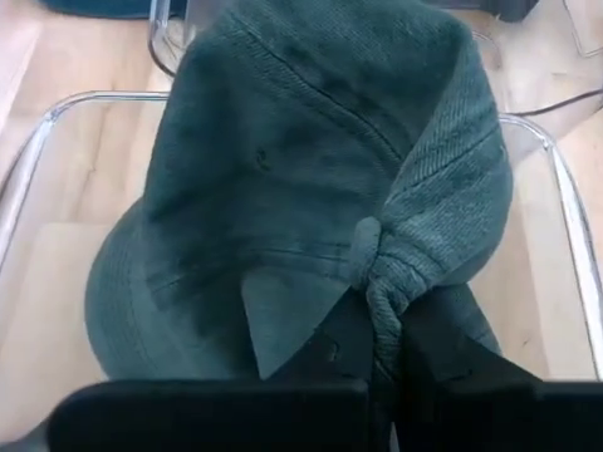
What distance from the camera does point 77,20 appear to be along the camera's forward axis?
35.1cm

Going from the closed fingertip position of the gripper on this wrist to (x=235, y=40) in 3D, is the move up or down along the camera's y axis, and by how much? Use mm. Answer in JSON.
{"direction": "up", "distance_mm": 77}

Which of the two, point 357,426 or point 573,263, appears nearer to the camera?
point 357,426

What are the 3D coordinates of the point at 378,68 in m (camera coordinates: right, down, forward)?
(0.024, -0.048, 0.122)

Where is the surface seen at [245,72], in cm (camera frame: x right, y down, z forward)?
(-1.8, -5.0, 13.5)

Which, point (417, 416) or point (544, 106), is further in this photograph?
point (544, 106)

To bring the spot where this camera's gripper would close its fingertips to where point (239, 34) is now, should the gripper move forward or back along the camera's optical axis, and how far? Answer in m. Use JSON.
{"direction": "forward", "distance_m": 0.020}

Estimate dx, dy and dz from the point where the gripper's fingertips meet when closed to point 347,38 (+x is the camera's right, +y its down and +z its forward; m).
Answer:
(-0.005, -0.076, 0.013)

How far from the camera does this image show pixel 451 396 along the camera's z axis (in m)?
0.054

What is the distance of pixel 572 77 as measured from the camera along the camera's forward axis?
1.071ft

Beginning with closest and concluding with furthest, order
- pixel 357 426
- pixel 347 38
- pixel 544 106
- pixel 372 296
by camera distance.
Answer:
pixel 357 426 → pixel 372 296 → pixel 347 38 → pixel 544 106

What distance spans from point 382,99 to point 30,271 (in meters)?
0.251

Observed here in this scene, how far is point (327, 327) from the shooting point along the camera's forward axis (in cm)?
7.6

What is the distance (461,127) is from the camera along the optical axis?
9.7cm

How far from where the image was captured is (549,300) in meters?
0.254

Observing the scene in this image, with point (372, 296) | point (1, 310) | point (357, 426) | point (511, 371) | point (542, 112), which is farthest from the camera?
point (1, 310)

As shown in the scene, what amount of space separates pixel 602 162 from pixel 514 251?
11.3cm

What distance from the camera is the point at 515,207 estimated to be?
28.0cm

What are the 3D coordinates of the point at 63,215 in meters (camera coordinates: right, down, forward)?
(-0.158, -0.007, 0.282)

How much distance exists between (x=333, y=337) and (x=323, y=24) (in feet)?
0.309

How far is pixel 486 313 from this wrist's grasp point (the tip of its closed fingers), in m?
0.179

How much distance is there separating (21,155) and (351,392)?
0.340 metres

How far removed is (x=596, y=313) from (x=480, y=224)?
224 mm

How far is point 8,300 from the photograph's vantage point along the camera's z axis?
26.1 cm

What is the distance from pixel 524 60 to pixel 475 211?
312mm

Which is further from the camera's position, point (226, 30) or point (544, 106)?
point (544, 106)

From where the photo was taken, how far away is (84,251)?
272mm
